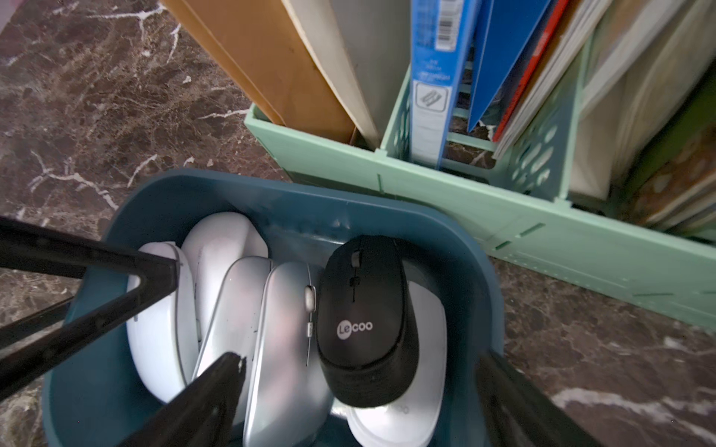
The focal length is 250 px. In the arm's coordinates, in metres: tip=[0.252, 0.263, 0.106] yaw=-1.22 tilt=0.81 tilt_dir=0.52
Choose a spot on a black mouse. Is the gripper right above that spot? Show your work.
Black mouse: at (363, 316)
Spot straight below the gripper: (367, 356)
Gap right in the picture ≈ -0.002 m
Gap up in the picture ≈ 0.018 m
Picture right, in the arm's axes = (cos(yaw), sin(yaw)) = (cos(-1.22), sin(-1.22)) = (0.344, -0.939)
Picture up, in the arm's axes = (-sin(yaw), cos(yaw)) = (0.939, 0.344)
Move = gap right * picture right + gap up * picture up = -0.002 * (0.344, -0.939) + 0.018 * (0.939, 0.344) = (0.016, 0.008) m
New position = tip + move = (0.252, 0.263) + (0.016, 0.008) = (0.268, 0.271) m
Length of the move = sqrt(0.016^2 + 0.008^2) = 0.018 m
Lined up (within 0.02 m)? 0.018 < 0.02, so yes
